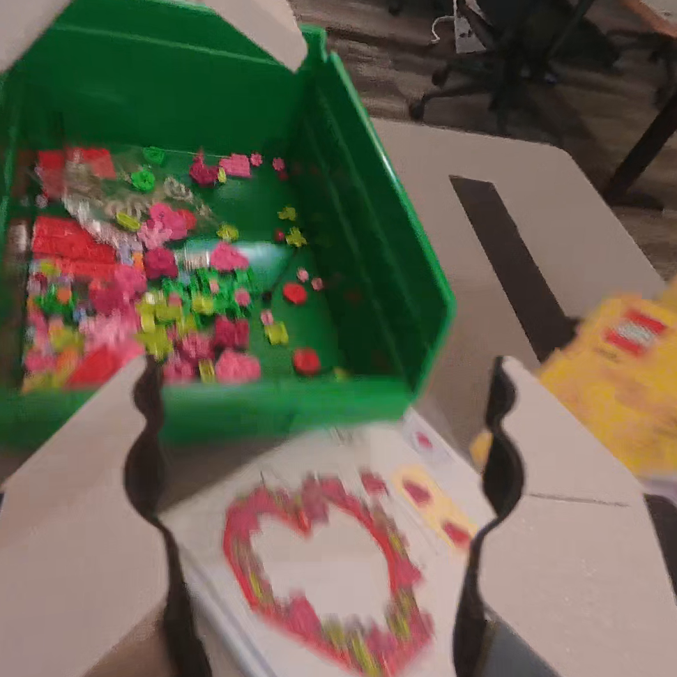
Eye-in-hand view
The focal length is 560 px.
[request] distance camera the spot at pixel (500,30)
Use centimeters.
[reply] 225.6cm
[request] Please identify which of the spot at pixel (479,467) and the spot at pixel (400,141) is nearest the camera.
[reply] The spot at pixel (479,467)
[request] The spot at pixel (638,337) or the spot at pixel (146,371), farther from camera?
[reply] The spot at pixel (638,337)
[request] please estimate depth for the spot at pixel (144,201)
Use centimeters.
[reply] 40.0cm
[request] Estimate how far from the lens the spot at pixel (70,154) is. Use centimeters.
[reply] 41.3cm
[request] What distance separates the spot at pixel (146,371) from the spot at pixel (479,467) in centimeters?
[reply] 25.4cm
